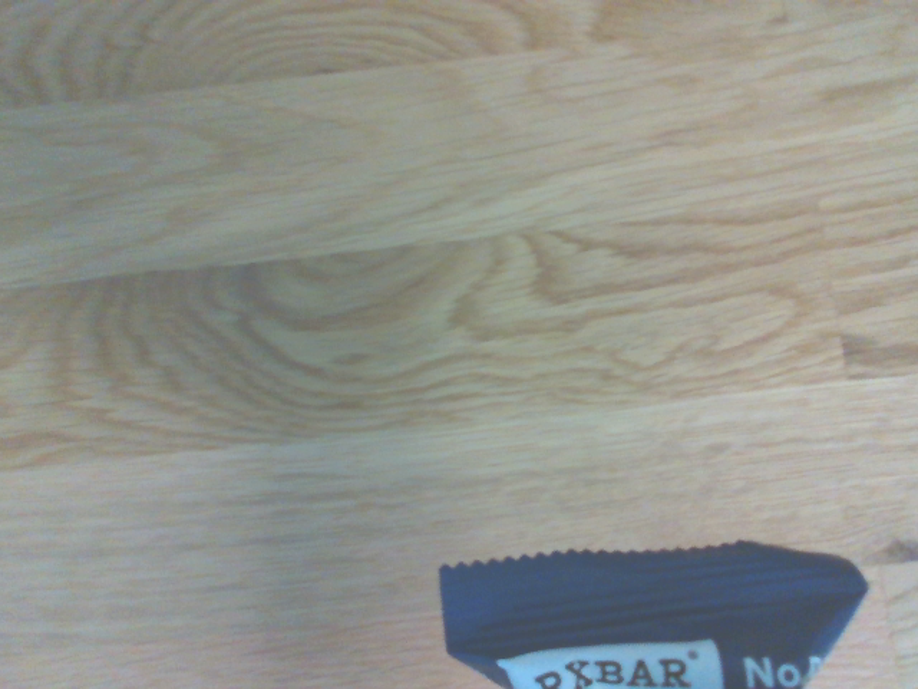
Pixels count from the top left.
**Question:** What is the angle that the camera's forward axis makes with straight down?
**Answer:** About 3 deg.

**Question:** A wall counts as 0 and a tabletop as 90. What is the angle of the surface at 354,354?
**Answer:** About 90 deg.

